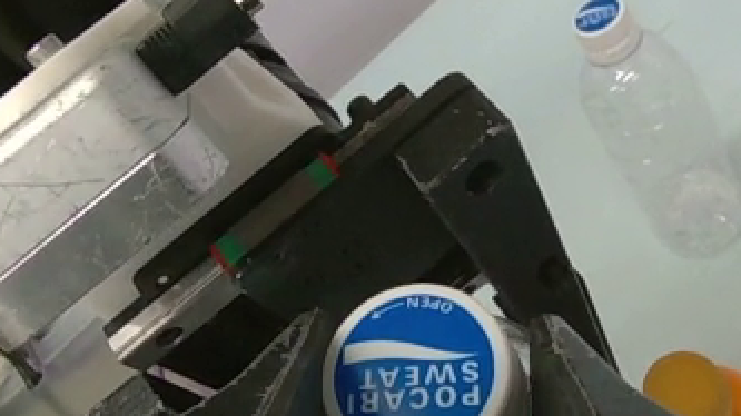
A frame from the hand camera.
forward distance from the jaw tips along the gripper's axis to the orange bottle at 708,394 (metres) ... 0.120
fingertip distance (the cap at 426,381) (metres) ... 0.024
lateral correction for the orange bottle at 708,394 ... right
